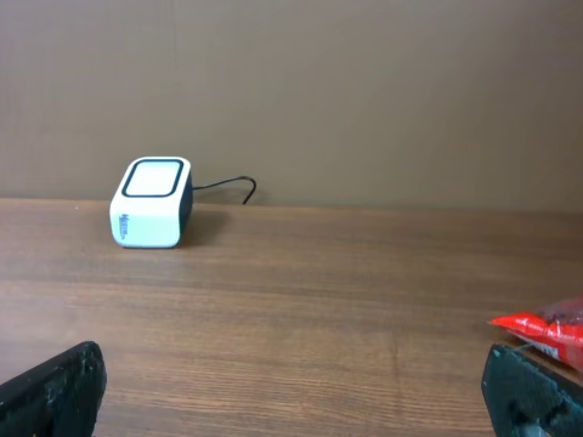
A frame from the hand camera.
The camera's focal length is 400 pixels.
I'd like the distance from the camera to the surface at (556, 46). (Unit: mm) No need to be exact.
514 mm.
I'd like the distance from the camera to the surface at (510, 368). (Unit: mm) No need to be exact.
83 mm.
I'd like the distance from the camera to the surface at (491, 285). (Unit: mm) No need to be exact.
434 mm.
I'd like the distance from the camera to the surface at (447, 185). (Unit: mm) No need to be exact.
607 mm.
I'd like the distance from the camera to the surface at (502, 112). (Unit: mm) No need to be exact.
555 mm.
